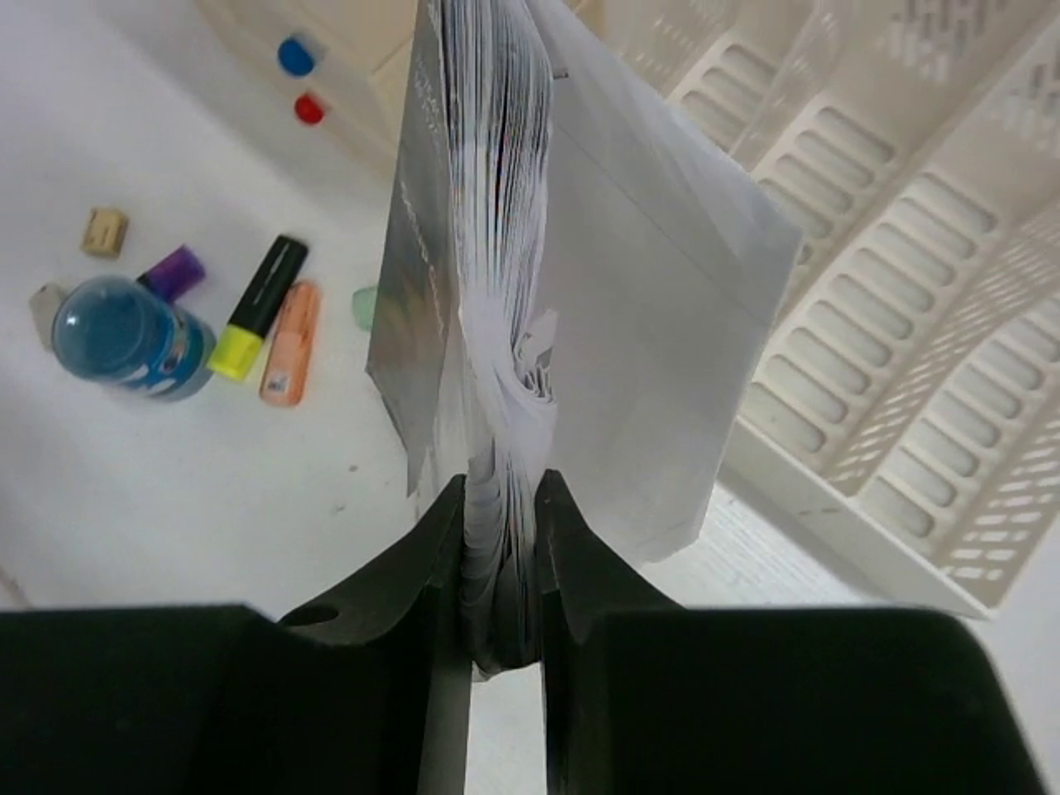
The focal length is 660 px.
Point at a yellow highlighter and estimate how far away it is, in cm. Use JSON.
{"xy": [257, 307], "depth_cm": 43.6}
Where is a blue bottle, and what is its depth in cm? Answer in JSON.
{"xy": [125, 340], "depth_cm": 37.7}
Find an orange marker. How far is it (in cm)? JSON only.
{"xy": [290, 365], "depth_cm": 42.7}
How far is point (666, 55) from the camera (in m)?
0.444
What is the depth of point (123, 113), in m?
0.489
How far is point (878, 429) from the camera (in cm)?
39.7
